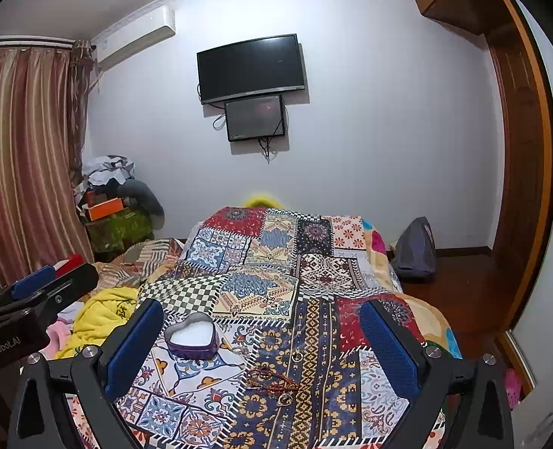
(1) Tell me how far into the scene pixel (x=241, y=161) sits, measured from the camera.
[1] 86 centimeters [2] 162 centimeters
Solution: 2
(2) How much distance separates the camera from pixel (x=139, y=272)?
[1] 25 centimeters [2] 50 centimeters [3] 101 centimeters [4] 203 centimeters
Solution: 3
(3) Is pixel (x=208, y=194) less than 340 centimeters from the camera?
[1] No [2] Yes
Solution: 2
